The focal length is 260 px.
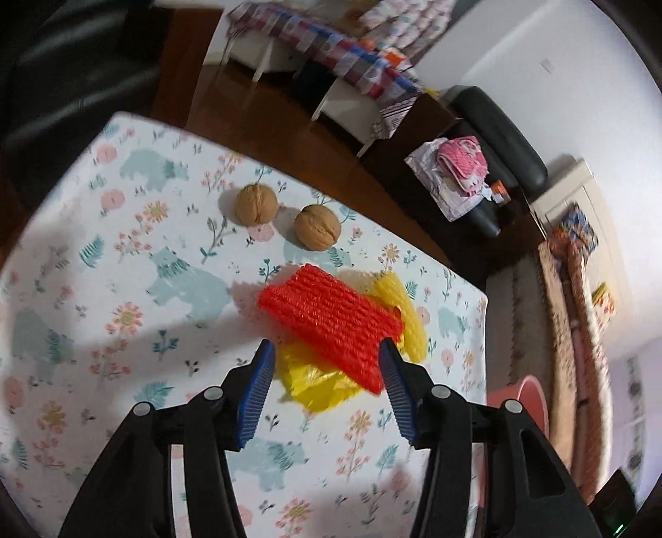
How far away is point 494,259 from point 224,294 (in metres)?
1.334

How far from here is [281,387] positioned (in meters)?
0.157

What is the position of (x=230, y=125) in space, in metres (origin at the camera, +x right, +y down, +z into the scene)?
(-0.449, -0.710, 0.949)

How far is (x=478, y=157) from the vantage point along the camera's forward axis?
3.516 ft

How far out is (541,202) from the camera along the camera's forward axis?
1.205m

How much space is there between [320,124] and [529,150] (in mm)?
1341

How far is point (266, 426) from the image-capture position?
0.141 m

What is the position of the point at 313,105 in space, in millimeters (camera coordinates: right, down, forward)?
(-97, -1127, 1359)

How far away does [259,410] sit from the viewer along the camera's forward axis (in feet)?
0.286

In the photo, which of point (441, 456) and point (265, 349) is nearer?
point (441, 456)

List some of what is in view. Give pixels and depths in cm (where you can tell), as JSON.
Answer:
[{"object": "table", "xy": [123, 256], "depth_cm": 13.3}, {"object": "red foam-net fruit sleeve", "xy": [331, 315]}, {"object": "crumpled yellow plastic bag", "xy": [314, 381], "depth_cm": 15.1}]

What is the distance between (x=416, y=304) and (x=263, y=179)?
0.194 metres

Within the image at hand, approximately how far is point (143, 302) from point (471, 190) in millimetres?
1199

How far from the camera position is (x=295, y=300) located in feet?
0.513

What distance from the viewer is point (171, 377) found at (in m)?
0.125

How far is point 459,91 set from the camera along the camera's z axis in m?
1.145

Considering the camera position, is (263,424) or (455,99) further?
(455,99)
